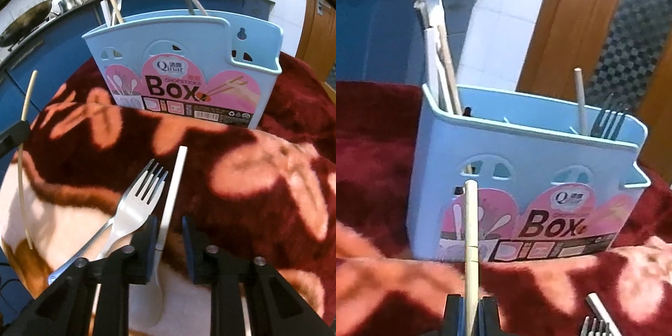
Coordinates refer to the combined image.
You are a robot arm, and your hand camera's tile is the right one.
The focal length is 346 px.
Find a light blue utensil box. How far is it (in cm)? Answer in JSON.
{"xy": [526, 190], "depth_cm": 22.0}
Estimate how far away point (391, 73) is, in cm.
99.4
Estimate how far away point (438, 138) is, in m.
0.190
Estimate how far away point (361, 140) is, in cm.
33.5
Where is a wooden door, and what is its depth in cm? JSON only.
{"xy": [649, 1], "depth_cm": 109.0}
